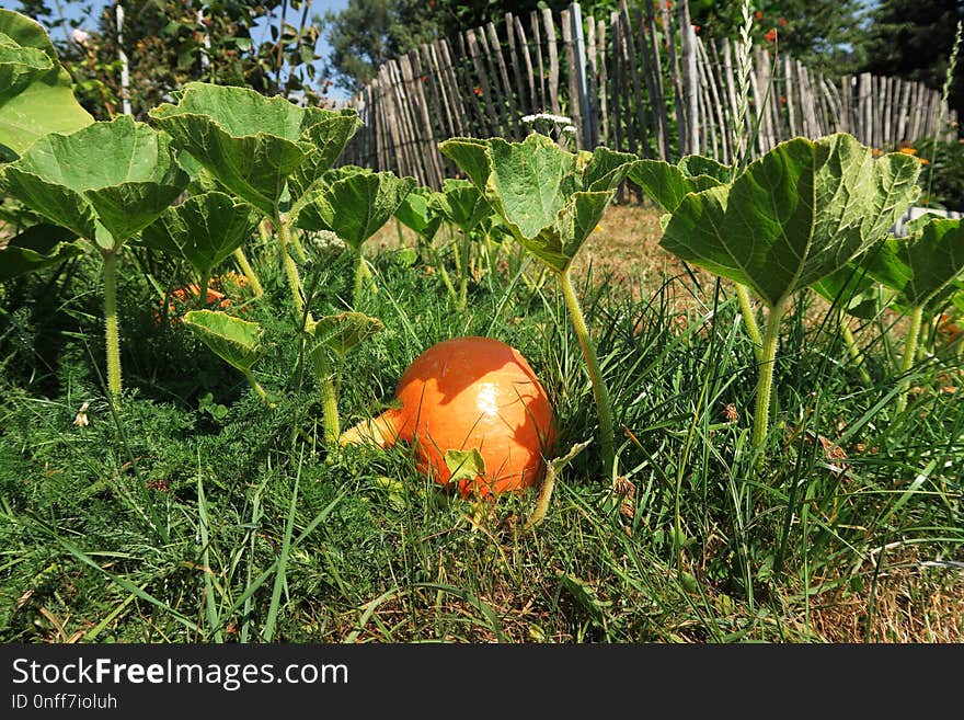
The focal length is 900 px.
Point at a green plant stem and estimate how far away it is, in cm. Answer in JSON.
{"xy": [593, 375], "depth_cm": 93.9}
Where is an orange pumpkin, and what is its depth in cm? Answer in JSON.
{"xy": [470, 415], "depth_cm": 98.3}
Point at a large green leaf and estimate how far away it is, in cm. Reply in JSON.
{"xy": [794, 215], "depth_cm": 79.9}
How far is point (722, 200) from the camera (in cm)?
81.2
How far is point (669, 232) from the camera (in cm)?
84.8
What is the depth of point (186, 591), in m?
0.86
